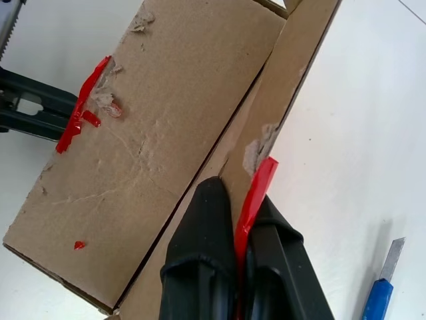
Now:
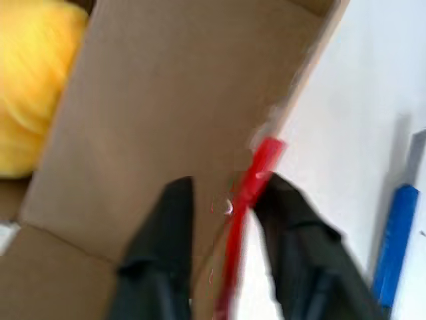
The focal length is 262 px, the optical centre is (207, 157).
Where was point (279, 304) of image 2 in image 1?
on the gripper
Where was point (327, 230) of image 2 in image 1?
on the gripper
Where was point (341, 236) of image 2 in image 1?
on the gripper
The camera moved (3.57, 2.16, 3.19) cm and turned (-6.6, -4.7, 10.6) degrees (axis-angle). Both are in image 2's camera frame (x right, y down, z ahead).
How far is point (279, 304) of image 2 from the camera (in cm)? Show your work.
Same point in image 1: it moves with the camera, so can't triangulate
Depth ≈ 7.0 cm
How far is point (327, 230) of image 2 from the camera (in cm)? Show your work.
Same point in image 1: it moves with the camera, so can't triangulate
Depth ≈ 6.6 cm
